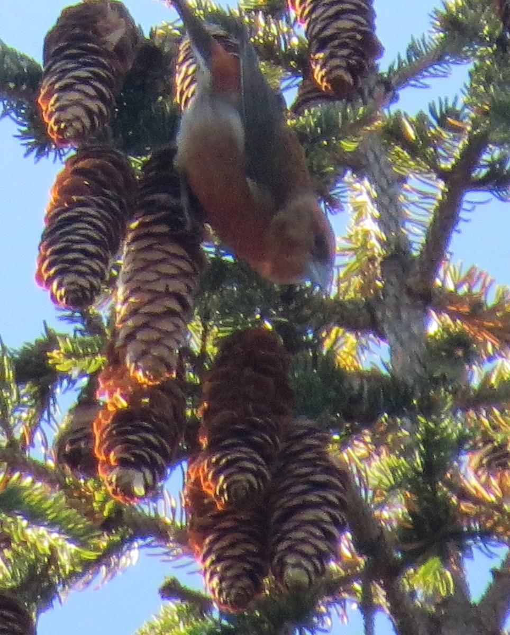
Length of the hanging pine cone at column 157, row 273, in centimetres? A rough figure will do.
10 cm end to end.
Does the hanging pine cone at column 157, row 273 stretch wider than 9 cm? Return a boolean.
false
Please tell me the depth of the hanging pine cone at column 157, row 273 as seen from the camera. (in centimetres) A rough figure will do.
Roughly 67 cm from the viewpoint.
